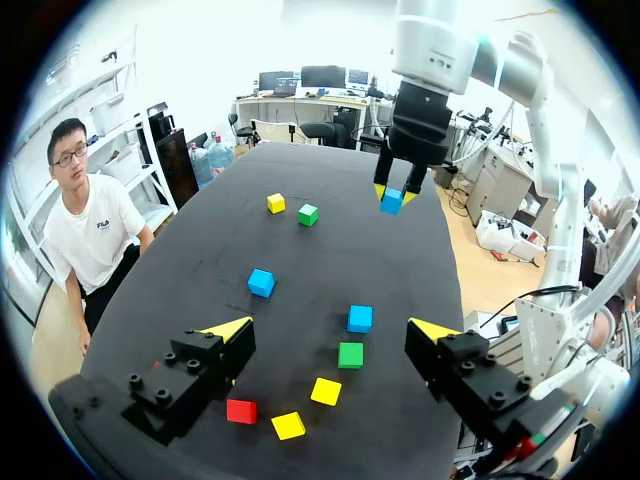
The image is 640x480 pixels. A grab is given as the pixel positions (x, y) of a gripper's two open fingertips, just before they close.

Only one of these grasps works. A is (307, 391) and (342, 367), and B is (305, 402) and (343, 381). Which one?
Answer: B

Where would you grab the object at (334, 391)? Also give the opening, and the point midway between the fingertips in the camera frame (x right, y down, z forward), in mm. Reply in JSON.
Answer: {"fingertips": [[305, 386], [344, 397]], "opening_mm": 52, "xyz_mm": [-6, 188, 220]}

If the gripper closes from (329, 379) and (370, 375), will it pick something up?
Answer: No

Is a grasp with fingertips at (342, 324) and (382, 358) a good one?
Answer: No

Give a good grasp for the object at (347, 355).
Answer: [[329, 357], [367, 357]]

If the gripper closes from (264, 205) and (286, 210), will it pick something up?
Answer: Yes

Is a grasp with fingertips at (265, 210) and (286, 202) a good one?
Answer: Yes

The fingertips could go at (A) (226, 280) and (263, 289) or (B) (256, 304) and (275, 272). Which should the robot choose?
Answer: B

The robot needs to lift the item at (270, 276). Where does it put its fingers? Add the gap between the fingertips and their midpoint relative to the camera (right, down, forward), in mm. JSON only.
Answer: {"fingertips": [[242, 283], [283, 290]], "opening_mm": 71, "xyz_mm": [-108, 68, 323]}

